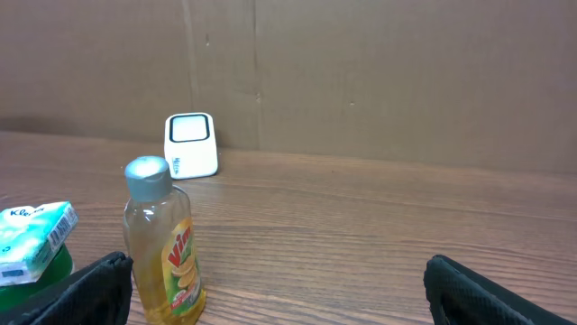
To slide the green-lidded jar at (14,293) horizontally in the image until it touches the yellow bottle at (159,236), which way does the green-lidded jar move, right or left?
Answer:
right
Which way, right or left in the image, would the yellow bottle at (159,236) be shoved if the green-lidded jar were pushed straight into it?
Answer:
right
Which of the image's two halves, right or left, should you print if you want the teal packet at (37,228) out of the print?
Answer:
right
If the gripper moved sideways into the teal packet at (37,228), which side of the gripper, right or left, would lead into the contact, as the camera sees it?
Answer:
left
